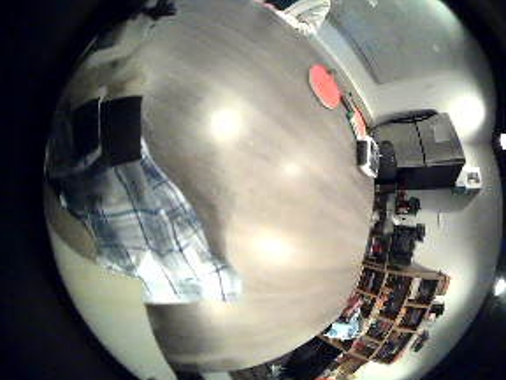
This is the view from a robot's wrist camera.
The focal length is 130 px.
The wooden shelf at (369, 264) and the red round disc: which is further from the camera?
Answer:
The wooden shelf.
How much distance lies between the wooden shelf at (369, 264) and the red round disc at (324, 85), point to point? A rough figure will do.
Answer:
218 centimeters.
